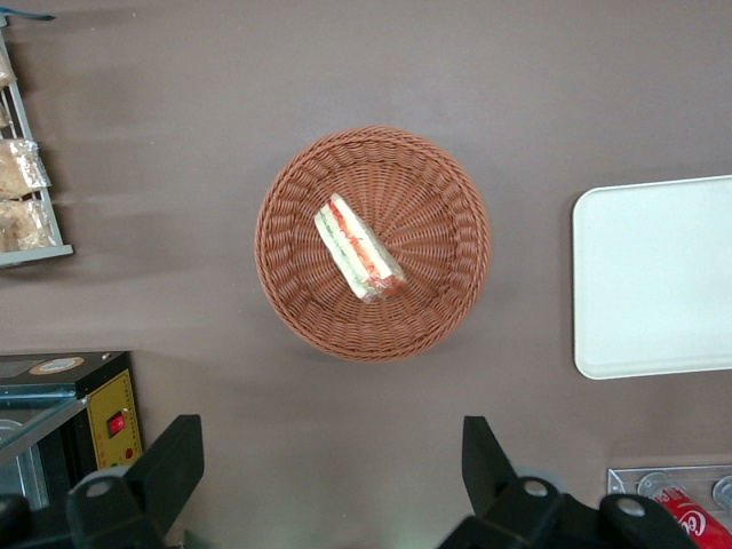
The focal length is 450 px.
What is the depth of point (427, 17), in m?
0.552
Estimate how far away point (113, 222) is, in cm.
61.2
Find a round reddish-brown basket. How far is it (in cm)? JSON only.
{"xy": [397, 180], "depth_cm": 57.5}
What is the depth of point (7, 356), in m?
0.650
